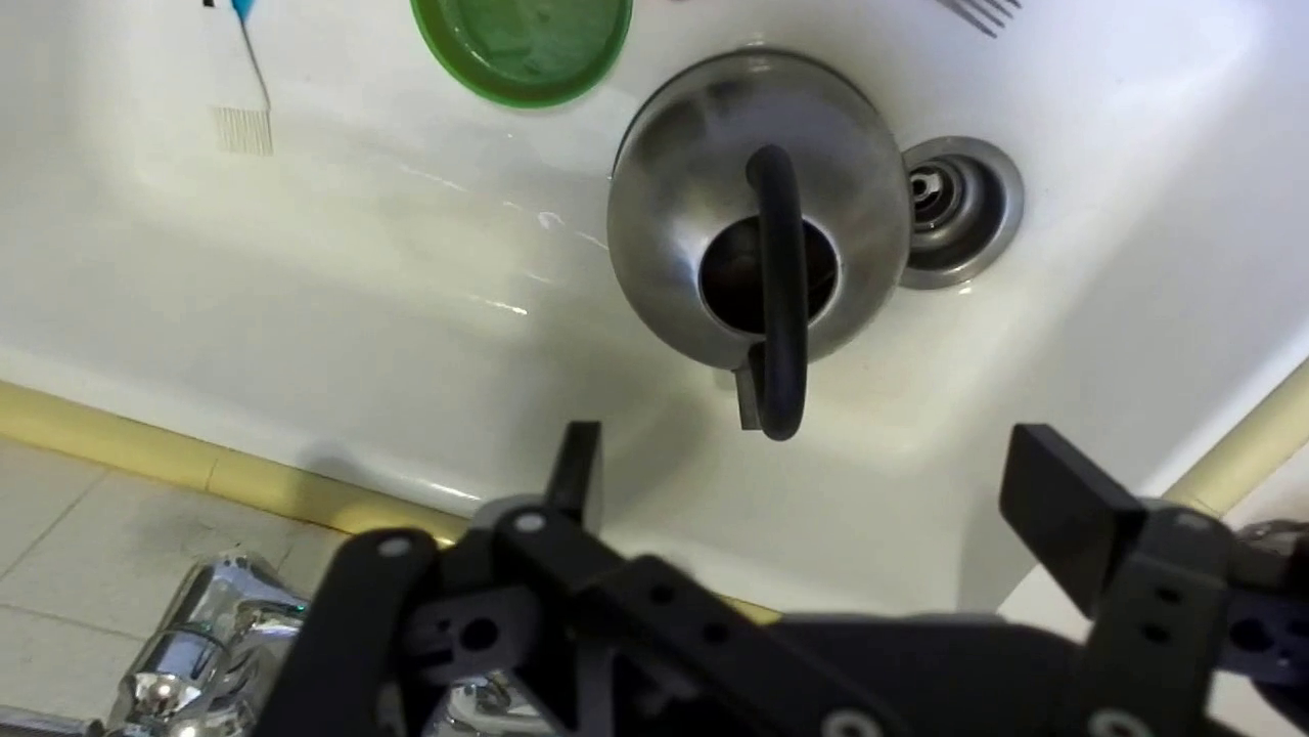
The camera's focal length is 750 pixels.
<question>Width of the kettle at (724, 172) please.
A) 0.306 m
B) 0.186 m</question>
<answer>B</answer>
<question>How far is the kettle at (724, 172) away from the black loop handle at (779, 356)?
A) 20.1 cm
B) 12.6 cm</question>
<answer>B</answer>
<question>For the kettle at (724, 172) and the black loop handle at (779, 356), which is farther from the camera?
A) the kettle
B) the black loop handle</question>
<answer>A</answer>
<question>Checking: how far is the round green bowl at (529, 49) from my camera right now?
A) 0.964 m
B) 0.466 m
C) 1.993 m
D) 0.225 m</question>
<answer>B</answer>
